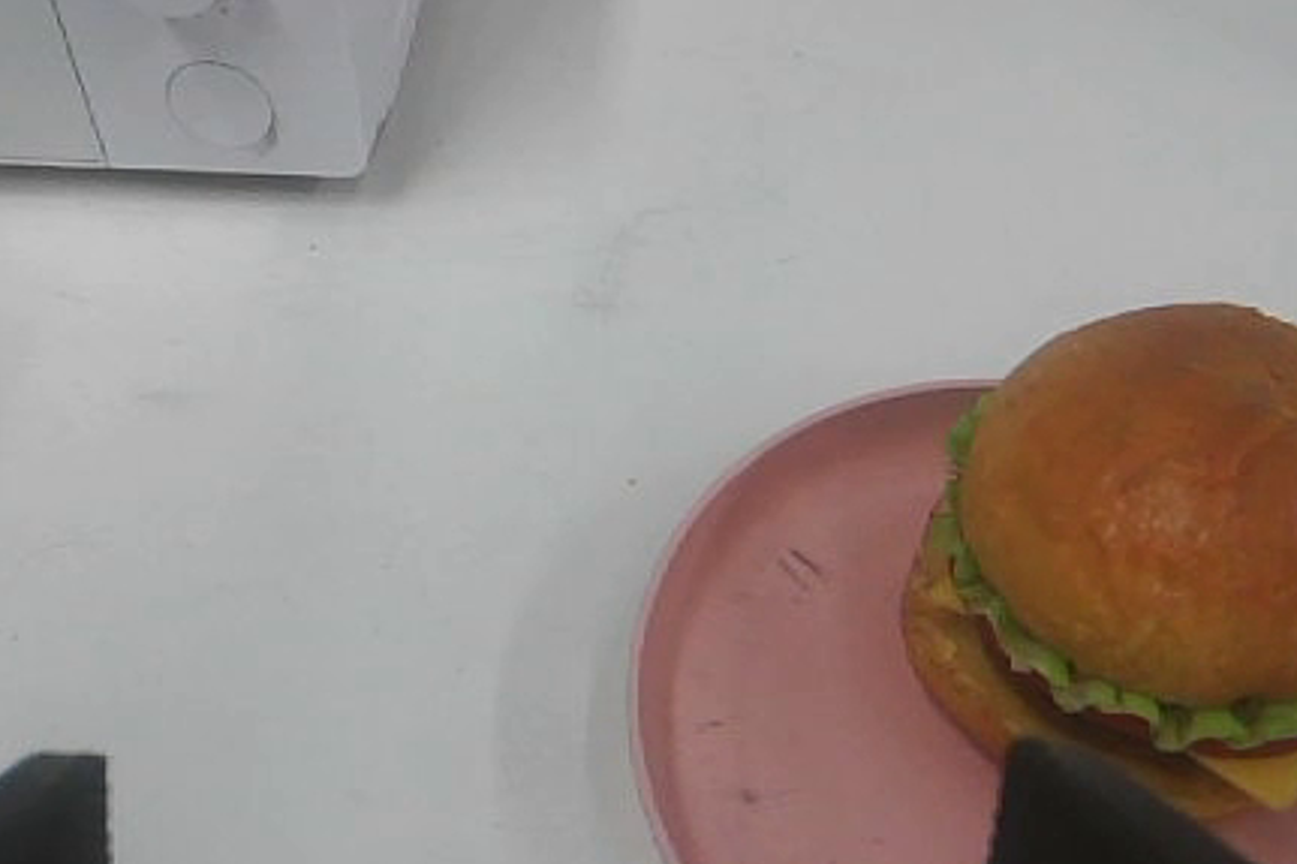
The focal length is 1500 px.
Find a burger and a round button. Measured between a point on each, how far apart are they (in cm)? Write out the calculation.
Burger: at (1181, 570), depth ~ 31.6 cm
Round button: at (218, 100), depth ~ 49.8 cm
Difference in the image plane ~ 28.1 cm
Depth difference = 49.8 - 31.6 = 18.2 cm
Total distance = sqrt(difference in the image plane**2 + depth difference**2) = sqrt(28.1**2 + 18.2**2) = 33.5 cm
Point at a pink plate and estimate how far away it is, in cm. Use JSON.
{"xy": [820, 808], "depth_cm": 38.2}
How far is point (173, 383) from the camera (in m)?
0.487
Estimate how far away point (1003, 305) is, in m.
0.498
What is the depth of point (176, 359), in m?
0.494
